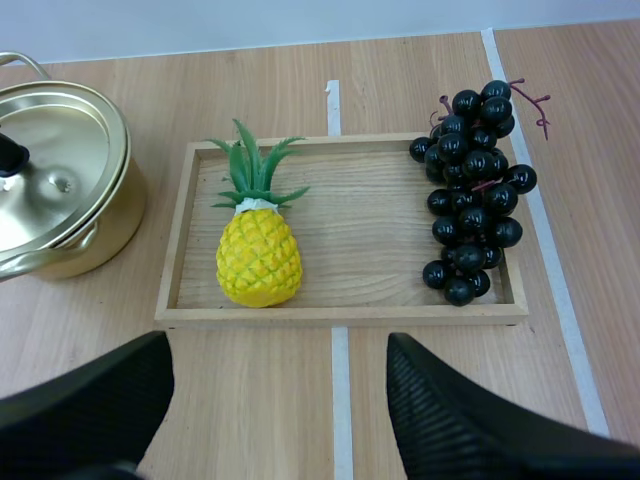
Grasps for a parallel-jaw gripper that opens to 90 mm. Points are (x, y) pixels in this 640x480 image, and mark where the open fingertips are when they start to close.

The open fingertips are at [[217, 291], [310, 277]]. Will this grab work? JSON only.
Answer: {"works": false, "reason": "off_balance"}

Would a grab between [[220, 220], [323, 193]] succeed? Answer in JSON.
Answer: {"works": true}

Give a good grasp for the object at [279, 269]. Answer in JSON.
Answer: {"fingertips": [[218, 230], [305, 219]]}

